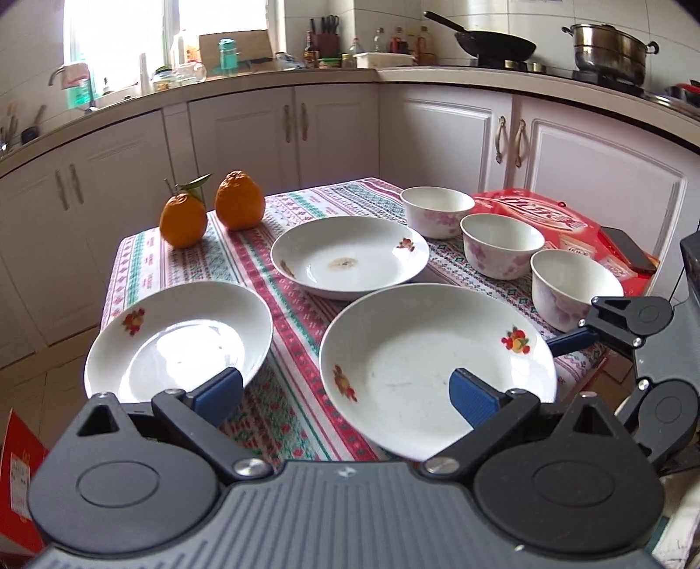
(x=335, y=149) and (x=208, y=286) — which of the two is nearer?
(x=208, y=286)

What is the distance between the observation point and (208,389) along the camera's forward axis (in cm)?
11.1

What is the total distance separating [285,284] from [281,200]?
0.960ft

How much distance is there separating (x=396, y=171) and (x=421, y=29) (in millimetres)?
878

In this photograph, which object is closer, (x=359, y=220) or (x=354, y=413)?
(x=354, y=413)

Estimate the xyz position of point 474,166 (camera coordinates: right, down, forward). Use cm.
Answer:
(40.3, -40.4, 92.3)

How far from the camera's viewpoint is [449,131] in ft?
3.100

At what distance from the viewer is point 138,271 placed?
1.298 ft

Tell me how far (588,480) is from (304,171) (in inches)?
49.90

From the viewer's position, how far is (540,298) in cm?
28.3

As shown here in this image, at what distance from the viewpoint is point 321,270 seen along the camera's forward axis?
0.388m

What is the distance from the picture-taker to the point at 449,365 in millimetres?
253

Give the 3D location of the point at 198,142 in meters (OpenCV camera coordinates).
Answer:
(-0.490, -0.503, 0.916)

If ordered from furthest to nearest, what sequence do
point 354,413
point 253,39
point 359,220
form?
point 253,39, point 359,220, point 354,413

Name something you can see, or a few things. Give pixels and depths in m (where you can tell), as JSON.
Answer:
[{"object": "patterned tablecloth", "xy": [302, 307], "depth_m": 0.333}, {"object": "red package", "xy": [547, 215], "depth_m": 0.572}, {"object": "dark phone", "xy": [630, 250]}]

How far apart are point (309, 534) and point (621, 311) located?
26.2 centimetres

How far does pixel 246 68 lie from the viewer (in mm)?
1154

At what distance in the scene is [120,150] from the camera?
0.772 meters
